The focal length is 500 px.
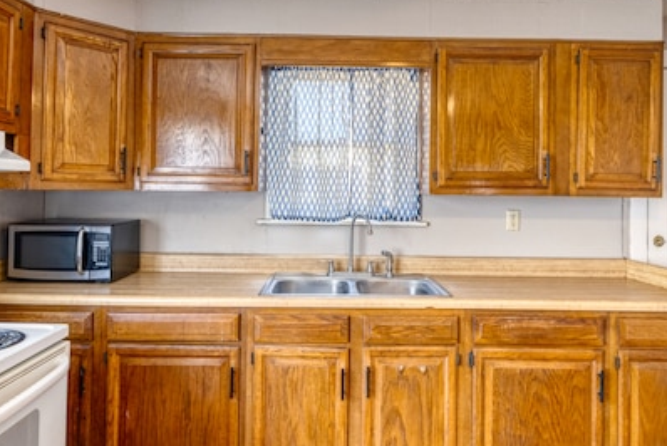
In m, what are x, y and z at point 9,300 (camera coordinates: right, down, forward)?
(-1.29, 0.31, 2.00)

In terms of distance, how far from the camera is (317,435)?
206 centimetres

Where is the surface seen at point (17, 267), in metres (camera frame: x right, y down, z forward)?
(-1.40, 0.19, 2.22)

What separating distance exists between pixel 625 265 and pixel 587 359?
2.66 ft

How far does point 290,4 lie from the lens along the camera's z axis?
2.36 m

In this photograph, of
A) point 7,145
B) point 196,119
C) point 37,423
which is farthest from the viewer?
point 196,119

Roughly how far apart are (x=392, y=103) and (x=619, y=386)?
1.59 metres

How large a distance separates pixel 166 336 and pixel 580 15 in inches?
92.8

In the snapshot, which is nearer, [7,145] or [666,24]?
[7,145]

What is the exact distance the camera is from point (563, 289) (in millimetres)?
2279

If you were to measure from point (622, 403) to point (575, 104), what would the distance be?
4.27ft

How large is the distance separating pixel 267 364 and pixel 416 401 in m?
0.62

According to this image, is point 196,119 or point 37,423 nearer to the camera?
point 37,423

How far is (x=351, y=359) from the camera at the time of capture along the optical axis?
2050mm

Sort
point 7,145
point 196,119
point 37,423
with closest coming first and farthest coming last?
point 37,423
point 7,145
point 196,119

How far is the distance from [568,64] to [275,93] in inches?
55.7

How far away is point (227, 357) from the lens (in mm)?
2044

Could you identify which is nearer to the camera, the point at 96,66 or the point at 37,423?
the point at 37,423

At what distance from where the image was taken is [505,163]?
2353mm

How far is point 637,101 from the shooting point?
2.33 meters

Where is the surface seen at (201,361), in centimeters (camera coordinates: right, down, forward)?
(-53, 55, 204)

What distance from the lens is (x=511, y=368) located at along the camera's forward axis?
2056 millimetres

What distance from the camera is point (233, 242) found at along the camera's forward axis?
2627mm
